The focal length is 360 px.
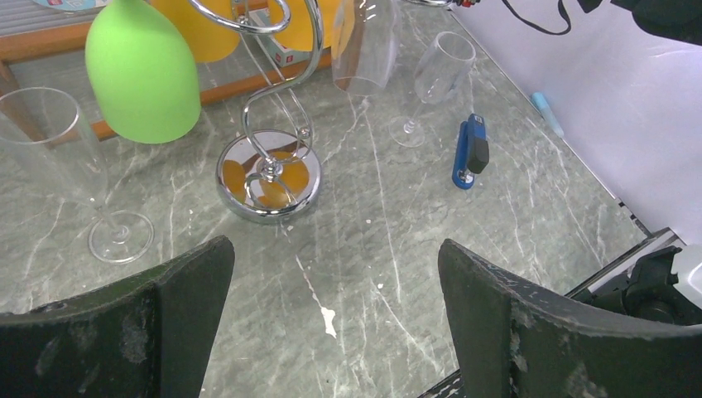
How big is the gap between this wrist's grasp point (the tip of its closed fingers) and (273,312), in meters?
0.305

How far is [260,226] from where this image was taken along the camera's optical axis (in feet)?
1.543

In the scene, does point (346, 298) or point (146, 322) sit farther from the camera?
point (346, 298)

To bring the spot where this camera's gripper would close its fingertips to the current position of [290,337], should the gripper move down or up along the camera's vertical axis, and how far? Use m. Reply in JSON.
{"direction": "down", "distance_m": 0.139}

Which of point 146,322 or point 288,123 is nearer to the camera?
point 146,322

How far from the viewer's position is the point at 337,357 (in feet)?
1.352

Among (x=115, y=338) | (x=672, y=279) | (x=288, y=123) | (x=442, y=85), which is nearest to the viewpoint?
(x=115, y=338)

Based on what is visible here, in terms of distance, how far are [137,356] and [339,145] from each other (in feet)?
1.658

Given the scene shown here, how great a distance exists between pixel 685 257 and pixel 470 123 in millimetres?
345

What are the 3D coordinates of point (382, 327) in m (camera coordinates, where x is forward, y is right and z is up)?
(0.442, 0.040, -0.156)

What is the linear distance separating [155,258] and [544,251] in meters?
0.558

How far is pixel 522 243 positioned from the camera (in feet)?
1.842

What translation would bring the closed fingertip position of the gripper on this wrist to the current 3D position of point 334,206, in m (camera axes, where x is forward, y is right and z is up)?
(0.363, -0.017, 0.009)

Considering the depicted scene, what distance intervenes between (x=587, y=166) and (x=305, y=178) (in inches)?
22.26

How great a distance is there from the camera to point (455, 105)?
27.26 inches

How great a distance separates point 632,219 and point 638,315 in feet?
1.080

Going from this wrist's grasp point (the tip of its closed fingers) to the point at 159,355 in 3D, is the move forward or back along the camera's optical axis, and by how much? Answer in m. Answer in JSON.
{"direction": "back", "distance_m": 0.058}

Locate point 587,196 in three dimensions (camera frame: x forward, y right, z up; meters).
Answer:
(0.653, 0.438, 0.008)

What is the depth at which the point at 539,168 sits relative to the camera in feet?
2.161

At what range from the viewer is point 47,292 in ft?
1.229

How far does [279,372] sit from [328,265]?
138mm

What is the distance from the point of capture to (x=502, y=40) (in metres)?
0.826

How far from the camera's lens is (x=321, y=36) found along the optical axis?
12.10 inches

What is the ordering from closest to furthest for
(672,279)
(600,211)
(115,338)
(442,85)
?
1. (115,338)
2. (672,279)
3. (442,85)
4. (600,211)

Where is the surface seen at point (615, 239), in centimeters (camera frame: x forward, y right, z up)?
(61.6, 46.3, -6.6)

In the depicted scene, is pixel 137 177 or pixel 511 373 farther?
pixel 137 177

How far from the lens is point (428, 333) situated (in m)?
0.452
